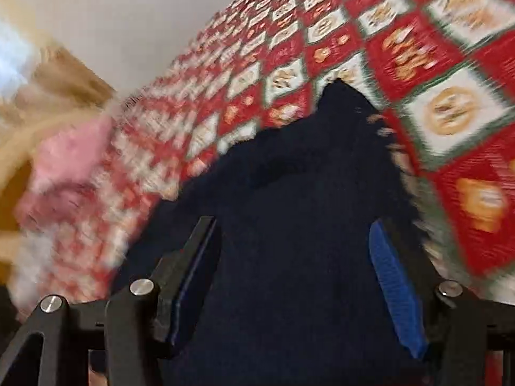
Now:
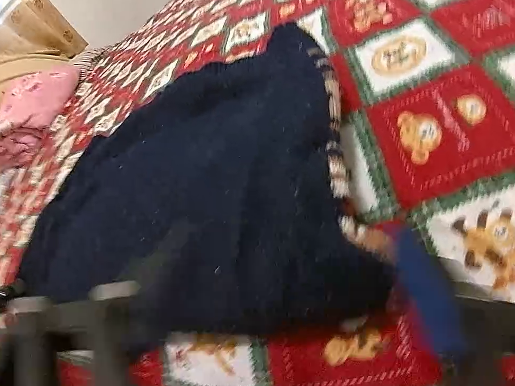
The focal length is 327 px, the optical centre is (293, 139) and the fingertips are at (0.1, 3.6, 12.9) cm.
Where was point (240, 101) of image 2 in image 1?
[306, 175]
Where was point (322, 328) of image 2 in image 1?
[407, 384]
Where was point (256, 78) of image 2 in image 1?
[317, 149]
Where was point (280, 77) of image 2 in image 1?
[339, 148]
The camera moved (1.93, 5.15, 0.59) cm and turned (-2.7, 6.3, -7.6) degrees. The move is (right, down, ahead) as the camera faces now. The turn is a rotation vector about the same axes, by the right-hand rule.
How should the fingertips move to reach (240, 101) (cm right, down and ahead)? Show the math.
Same point in image 1: (306, 175)
Lens distortion: small
Corrected for the turn = (306, 175) rotated by (2.7, -6.3, 7.6) degrees = (266, 159)
Parallax in y = 159 − 101 = 58 px
Pixels from centre = 159 − 139 = 20 px
Depth = (focal length × move down − pixels from centre × move ahead) ÷ parallax = (327 × 5.15 − 20 × 0.59) ÷ 58 = (1684.05 − 11.8) ÷ 58 = 1672.25 ÷ 58 = 28.8 cm
Right of the camera = (x − centre x) × depth ÷ focal length = (240 − 293) × 28.8 ÷ 327 = -4.7 cm
Down from the camera = (y − centre y) × depth ÷ focal length = (101 − 139) × 28.8 ÷ 327 = -3.3 cm
Offset = (right, down, depth) − fingertips = (-4.7, -3.3, 28.8) − (0.1, 3.6, 12.9) = (-4.8, -6.9, 15.9) cm
Between the fingers? no
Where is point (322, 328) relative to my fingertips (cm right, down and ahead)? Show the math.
Same point in image 1: (407, 384)
Lens distortion: too large to triangulate
Estimated depth ≈ 15.4 cm
Right of the camera ≈ 1.5 cm
Down from the camera ≈ 10.2 cm
Offset = (right, down, depth) − fingertips = (1.5, 10.2, 15.4) − (0.1, 3.6, 12.9) = (1.4, 6.6, 2.5) cm
Between the fingers? no
